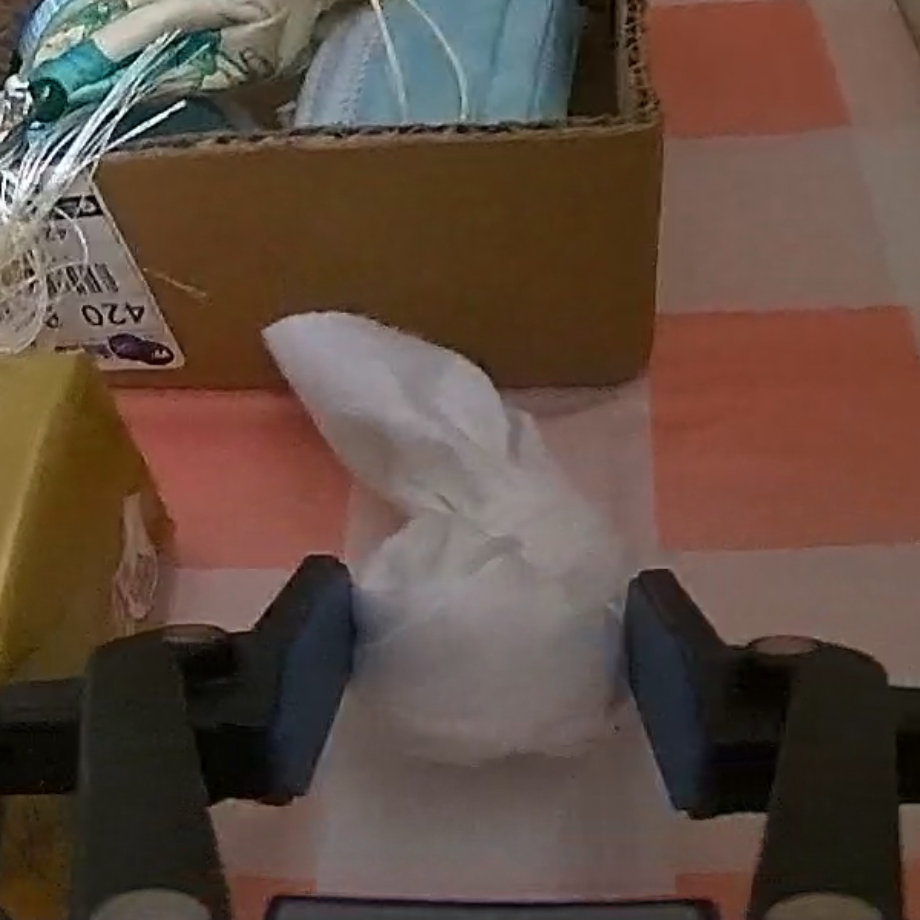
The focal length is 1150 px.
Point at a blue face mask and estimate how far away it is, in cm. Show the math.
Position in the image: (483, 39)
Opposite edges: (338, 19), (581, 19)
Span in pixels = 581 - 338 = 243 px
Real span ≈ 5.3 cm
Depth = focal length × real span / span in pixels = 1150 × 5.3 / 243 = 25.1 cm
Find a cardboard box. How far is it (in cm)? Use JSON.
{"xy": [509, 247], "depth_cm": 18.8}
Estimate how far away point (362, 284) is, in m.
0.195
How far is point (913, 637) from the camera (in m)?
0.178
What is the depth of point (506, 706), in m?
0.129
